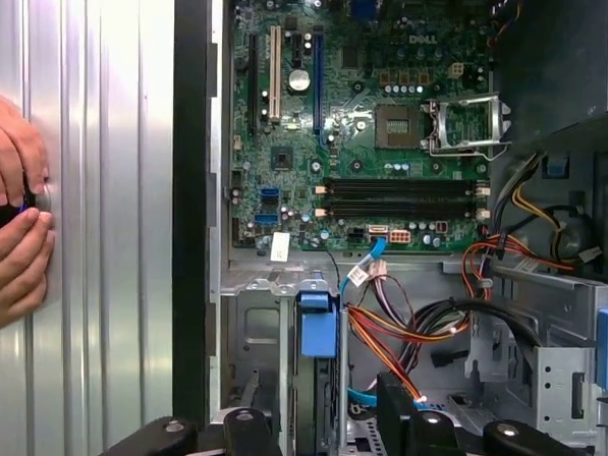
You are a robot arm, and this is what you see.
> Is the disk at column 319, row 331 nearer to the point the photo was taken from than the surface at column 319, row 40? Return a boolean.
true
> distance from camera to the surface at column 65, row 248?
approx. 40.6 cm
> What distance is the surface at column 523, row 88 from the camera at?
approx. 33.9 cm
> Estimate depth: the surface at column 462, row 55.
approx. 38.5 cm
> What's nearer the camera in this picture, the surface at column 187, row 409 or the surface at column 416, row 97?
the surface at column 187, row 409
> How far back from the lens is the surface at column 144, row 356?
approx. 40.5 cm
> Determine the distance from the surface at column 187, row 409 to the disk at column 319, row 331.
approx. 8.9 cm
